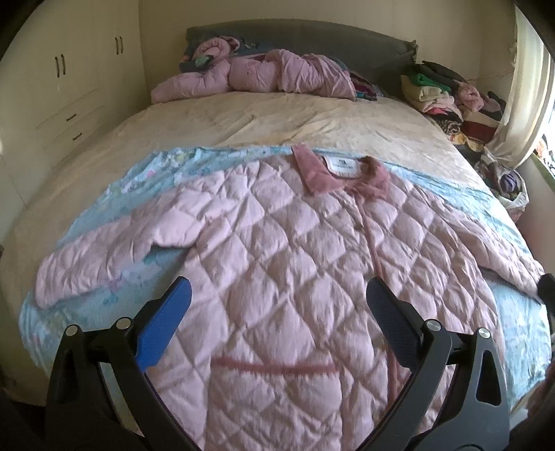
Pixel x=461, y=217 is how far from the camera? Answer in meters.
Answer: 0.351
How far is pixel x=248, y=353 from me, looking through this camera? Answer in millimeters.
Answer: 203
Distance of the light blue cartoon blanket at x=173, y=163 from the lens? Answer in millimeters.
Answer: 546
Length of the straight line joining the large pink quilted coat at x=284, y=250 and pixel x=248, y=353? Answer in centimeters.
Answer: 15.8
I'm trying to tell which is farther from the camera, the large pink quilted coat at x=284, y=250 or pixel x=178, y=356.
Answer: large pink quilted coat at x=284, y=250
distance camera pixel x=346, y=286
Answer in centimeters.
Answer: 26.8
